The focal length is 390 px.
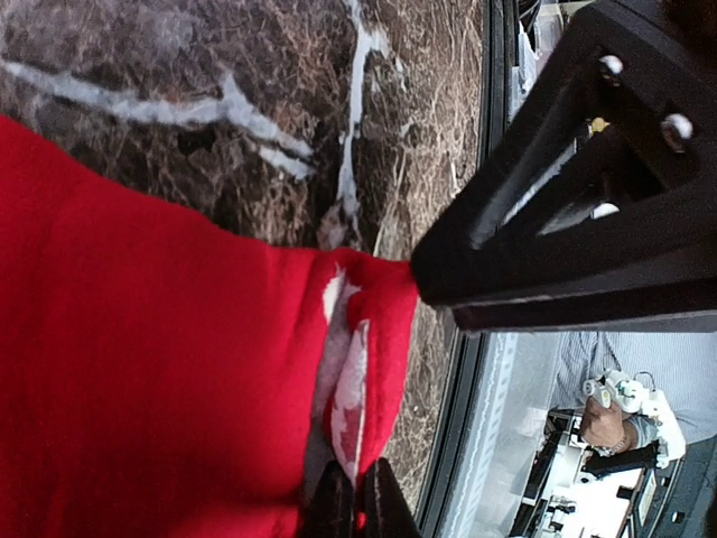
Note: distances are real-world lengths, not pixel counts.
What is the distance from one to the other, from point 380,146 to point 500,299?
0.209ft

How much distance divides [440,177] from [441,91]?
3.8 centimetres

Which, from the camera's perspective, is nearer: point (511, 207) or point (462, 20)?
point (511, 207)

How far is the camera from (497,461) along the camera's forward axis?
0.957 feet

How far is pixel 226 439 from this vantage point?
7.1 cm

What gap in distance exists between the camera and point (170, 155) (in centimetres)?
6.3

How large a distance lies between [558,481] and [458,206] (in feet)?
3.217

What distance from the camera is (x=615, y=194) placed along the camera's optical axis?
0.087 m

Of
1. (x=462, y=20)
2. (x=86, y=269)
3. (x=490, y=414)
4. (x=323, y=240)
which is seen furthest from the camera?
(x=490, y=414)

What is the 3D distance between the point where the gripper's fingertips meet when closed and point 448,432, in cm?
11.6

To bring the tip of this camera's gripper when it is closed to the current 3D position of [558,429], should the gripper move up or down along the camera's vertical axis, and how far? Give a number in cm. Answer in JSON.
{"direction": "down", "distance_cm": 34.5}

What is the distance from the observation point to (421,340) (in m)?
0.149

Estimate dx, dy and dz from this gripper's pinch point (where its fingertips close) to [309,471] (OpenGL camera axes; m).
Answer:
(-0.012, 0.002, 0.003)

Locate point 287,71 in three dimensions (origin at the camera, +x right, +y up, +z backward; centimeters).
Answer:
(-1.5, 4.7, -8.1)

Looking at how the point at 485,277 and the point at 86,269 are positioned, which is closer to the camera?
the point at 86,269

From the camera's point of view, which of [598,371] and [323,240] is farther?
[598,371]

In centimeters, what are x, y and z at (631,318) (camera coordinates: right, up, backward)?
(6.0, -1.0, -6.7)

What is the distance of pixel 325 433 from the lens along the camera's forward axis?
0.290ft

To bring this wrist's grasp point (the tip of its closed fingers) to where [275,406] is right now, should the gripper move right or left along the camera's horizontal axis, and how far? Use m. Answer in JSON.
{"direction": "left", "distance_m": 0.018}

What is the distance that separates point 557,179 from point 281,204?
64 mm

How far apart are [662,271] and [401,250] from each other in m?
0.088

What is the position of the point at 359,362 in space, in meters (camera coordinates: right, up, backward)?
(0.002, -0.021, -0.087)

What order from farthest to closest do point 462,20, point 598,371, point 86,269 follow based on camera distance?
1. point 598,371
2. point 462,20
3. point 86,269

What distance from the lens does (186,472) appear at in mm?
64

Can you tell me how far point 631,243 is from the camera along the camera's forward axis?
0.051 m

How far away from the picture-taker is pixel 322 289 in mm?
89

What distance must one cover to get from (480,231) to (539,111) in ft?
0.094
